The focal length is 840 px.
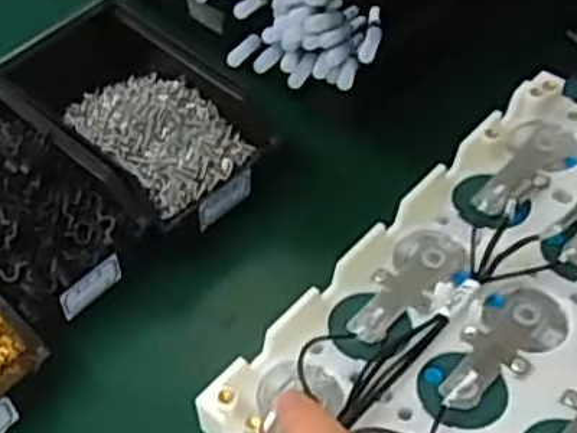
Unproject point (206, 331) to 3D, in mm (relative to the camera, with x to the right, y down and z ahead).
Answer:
(-51, 71, 517)

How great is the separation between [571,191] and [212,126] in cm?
25.0

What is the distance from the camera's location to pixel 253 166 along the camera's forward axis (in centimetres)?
54.6

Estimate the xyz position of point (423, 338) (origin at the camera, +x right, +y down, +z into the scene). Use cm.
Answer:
(5.1, 4.7, 33.1)

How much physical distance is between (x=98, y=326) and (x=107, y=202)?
7.6 cm

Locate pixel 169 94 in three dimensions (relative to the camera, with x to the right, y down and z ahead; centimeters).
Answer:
(-8.1, -8.2, 56.7)

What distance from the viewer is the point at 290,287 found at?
1.781 feet

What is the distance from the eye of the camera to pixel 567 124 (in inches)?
15.99

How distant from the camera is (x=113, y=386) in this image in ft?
1.582

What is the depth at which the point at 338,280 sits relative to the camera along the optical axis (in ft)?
1.130

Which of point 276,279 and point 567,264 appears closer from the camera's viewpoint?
point 567,264

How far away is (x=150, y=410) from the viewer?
1.586ft

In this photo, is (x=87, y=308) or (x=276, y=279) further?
(x=276, y=279)

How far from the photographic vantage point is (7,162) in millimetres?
506

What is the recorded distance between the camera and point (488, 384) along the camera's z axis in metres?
0.320

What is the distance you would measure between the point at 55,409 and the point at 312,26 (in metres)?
0.268

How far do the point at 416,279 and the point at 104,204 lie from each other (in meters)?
0.227

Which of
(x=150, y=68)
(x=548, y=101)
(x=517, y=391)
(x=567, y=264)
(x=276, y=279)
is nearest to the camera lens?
(x=517, y=391)

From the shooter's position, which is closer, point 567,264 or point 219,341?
point 567,264

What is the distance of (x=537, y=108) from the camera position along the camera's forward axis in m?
0.405

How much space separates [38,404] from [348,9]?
0.306 m

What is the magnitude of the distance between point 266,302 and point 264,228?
48mm

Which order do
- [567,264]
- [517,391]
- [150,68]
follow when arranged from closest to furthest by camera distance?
[517,391] < [567,264] < [150,68]
